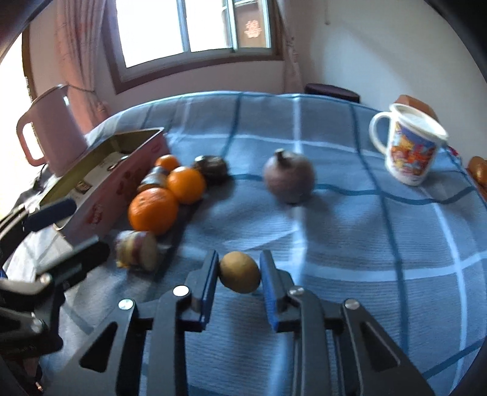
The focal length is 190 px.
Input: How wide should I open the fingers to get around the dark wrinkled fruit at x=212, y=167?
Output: The real width of the dark wrinkled fruit at x=212, y=167 is roughly 3.4 centimetres.
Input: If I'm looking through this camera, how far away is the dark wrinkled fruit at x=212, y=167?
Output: The dark wrinkled fruit at x=212, y=167 sits 19.4 centimetres from the camera.
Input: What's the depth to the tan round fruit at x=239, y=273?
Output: The distance between the lens and the tan round fruit at x=239, y=273 is 10.5 centimetres.
